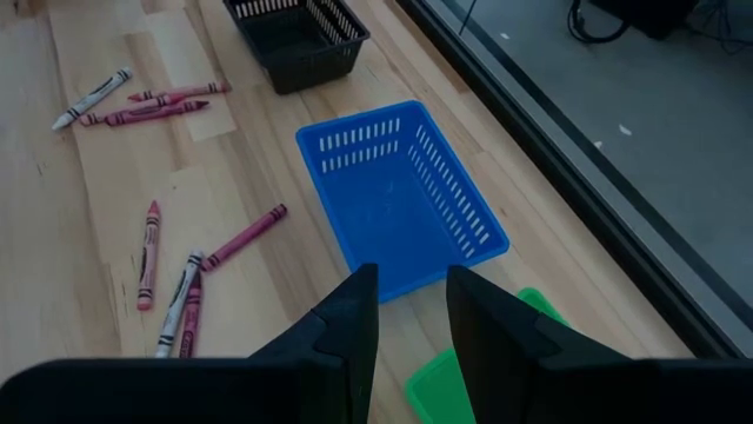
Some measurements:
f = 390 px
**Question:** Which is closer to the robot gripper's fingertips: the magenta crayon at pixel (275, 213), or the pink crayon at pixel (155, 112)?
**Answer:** the magenta crayon

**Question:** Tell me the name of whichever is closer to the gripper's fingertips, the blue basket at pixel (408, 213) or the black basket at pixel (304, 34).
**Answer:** the blue basket

